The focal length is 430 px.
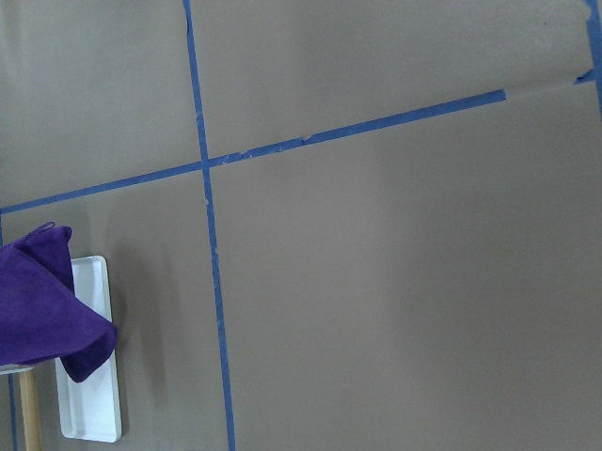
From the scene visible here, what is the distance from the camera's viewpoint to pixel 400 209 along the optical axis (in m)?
0.420

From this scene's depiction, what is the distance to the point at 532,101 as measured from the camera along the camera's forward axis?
372 mm

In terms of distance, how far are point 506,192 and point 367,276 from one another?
0.149 meters

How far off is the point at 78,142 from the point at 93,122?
1.51 inches

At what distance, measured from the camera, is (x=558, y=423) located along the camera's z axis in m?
0.363

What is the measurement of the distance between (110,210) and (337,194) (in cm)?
32.3

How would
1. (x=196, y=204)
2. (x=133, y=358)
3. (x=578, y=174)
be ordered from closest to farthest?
(x=578, y=174) < (x=196, y=204) < (x=133, y=358)

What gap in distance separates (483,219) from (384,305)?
123 mm

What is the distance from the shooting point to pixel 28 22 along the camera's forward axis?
0.655m

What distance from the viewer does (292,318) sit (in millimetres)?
469

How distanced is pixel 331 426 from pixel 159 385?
0.759 feet

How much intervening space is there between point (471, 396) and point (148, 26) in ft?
1.845

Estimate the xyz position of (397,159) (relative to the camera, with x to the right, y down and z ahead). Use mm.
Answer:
(92, -63, 421)

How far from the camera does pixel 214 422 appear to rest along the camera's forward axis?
1.674ft

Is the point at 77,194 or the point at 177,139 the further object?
the point at 77,194

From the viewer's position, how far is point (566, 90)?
1.186 ft

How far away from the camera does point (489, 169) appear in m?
0.386

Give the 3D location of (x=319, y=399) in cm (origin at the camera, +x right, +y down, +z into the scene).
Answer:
(1.8, 18.4, 45.5)

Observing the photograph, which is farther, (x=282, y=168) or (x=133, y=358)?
(x=133, y=358)

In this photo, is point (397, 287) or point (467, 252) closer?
point (467, 252)

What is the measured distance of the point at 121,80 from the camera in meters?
0.574

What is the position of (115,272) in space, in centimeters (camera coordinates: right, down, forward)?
(-24.9, 6.4, 57.8)

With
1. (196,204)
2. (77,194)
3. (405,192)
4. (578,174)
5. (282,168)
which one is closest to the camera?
(578,174)
